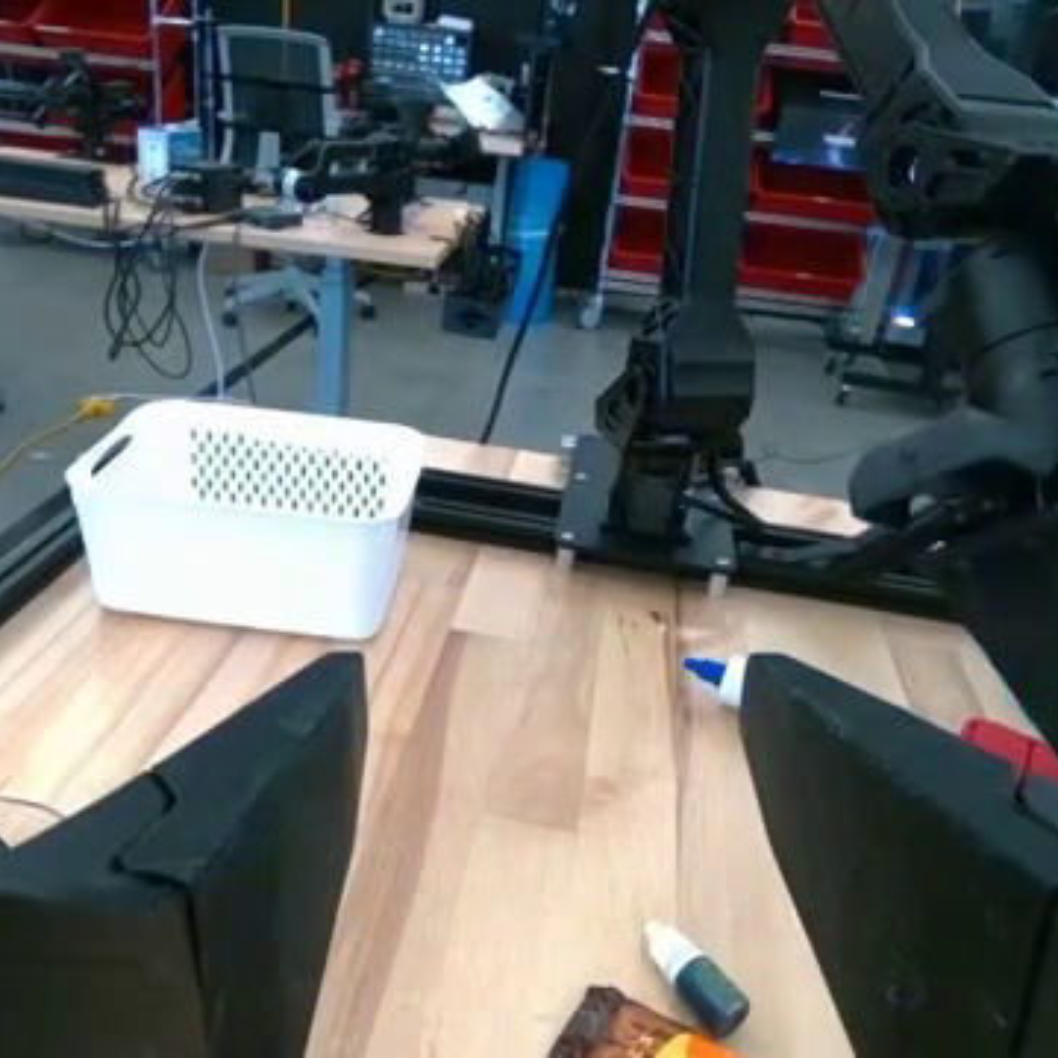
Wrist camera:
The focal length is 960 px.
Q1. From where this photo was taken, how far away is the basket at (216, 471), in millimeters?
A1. 668 millimeters

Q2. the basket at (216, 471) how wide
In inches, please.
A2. 7 inches

